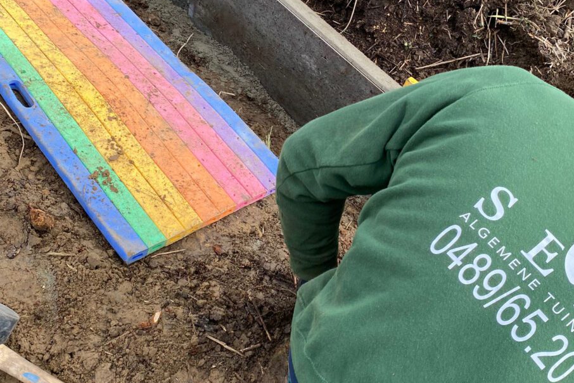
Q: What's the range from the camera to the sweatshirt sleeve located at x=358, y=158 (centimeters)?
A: 109.2 centimeters.
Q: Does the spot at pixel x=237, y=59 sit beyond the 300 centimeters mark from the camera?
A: Nope.
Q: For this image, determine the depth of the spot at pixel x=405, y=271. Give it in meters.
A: 0.988 meters.
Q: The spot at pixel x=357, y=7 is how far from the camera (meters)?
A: 1.930 meters.
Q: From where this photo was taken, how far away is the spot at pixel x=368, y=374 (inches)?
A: 39.3 inches.
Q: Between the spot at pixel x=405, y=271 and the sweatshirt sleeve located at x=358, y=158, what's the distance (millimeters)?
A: 186 millimeters.
